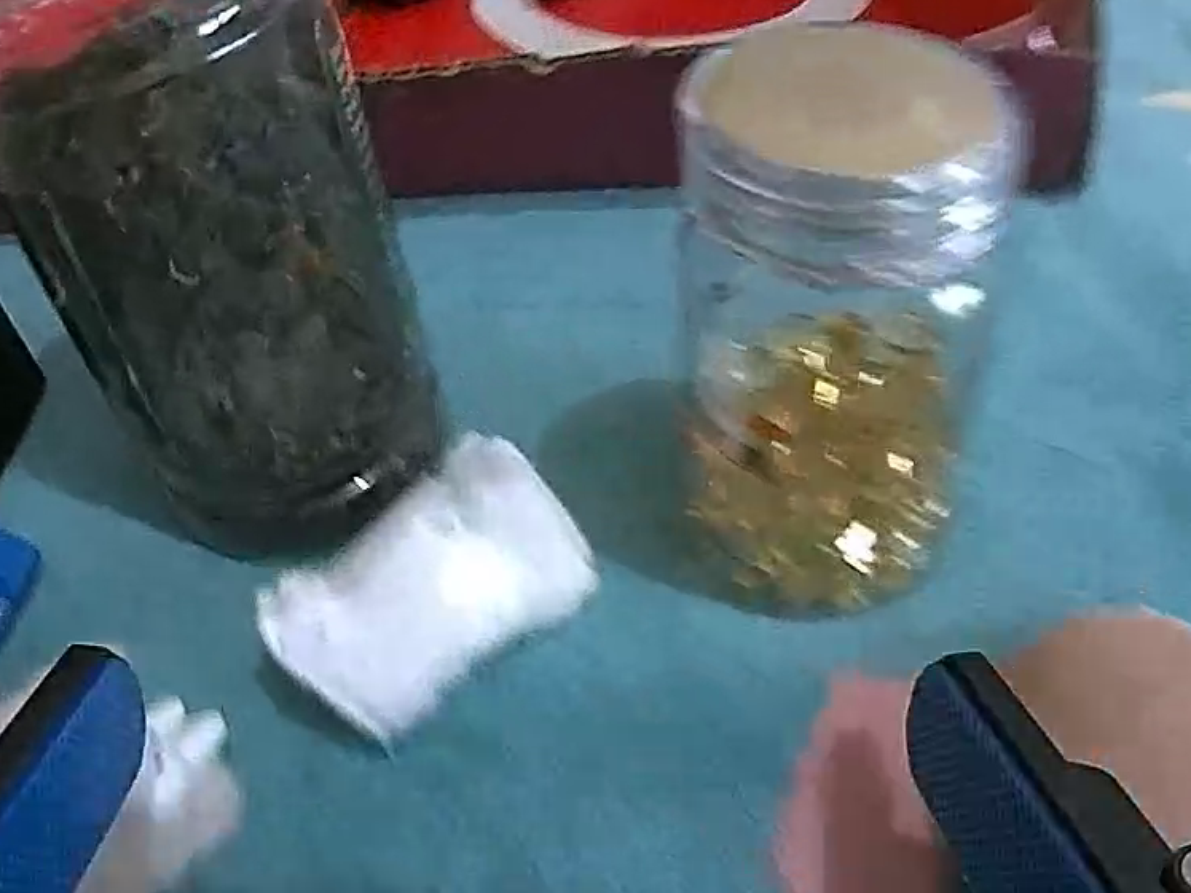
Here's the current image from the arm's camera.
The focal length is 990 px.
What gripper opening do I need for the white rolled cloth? 2.6 centimetres
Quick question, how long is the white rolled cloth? 4.6 centimetres
